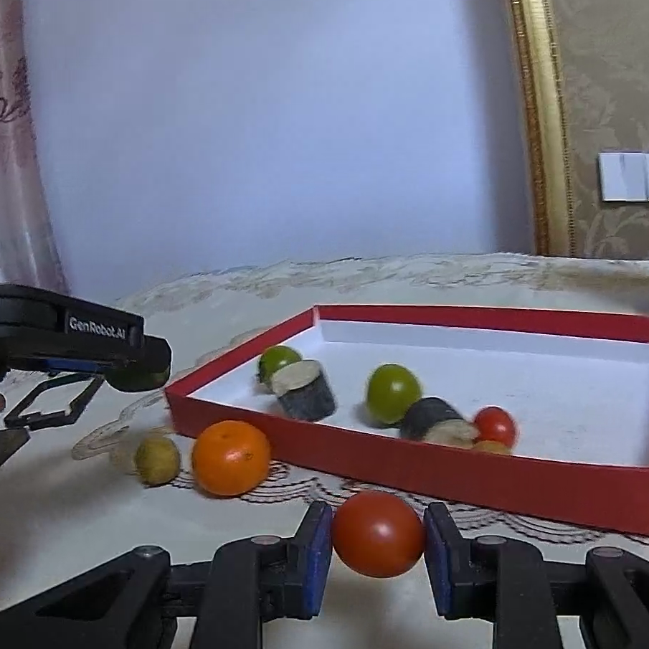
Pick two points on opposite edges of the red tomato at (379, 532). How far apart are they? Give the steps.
Actual size ≈ 2.2 cm
Edge pixels: (379, 491), (379, 579)
Size in the image = 579 − 491 = 88 px
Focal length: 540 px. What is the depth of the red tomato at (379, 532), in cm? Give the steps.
Depth = focal length × actual size ÷ size in the image = 540 × 2.2 ÷ 88 = 13.5 cm
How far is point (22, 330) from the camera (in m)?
0.15
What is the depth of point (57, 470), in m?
0.34
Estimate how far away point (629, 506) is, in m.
0.20
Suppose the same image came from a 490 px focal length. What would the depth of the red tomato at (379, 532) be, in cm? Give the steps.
Depth = focal length × actual size ÷ size in the image = 490 × 2.2 ÷ 88 = 12.2 cm
